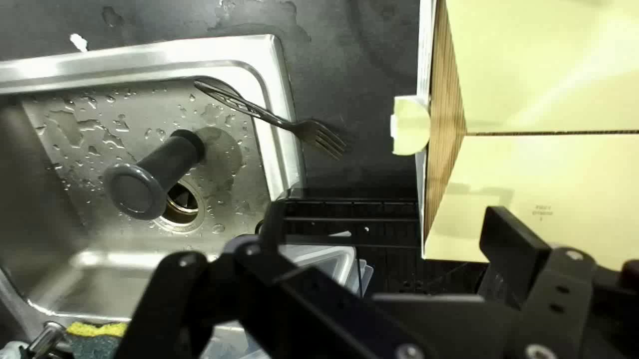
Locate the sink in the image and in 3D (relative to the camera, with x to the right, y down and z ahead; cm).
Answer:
[281,174], at (-4.0, -0.6, 37.5)

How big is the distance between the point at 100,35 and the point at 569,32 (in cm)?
37.3

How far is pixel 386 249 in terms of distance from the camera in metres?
0.357

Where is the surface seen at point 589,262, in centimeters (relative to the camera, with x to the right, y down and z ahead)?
(8.5, 2.6, 11.5)

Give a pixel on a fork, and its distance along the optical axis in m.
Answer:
(286,124), 0.345 m

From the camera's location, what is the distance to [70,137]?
57.0 cm

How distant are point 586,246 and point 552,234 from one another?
0.057 ft

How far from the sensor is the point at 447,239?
0.198 metres

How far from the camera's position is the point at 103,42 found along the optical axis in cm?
34.8

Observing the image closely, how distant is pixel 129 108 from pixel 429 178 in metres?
0.476

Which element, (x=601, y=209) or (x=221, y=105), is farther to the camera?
(x=221, y=105)

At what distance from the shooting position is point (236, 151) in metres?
0.524

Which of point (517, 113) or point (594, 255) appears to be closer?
point (517, 113)

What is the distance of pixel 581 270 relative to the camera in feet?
0.362

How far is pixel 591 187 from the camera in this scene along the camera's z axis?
0.558 feet

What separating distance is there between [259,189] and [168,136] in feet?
0.500

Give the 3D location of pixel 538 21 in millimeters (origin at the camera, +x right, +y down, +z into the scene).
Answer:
(85, -62, 143)

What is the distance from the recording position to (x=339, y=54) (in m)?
0.308
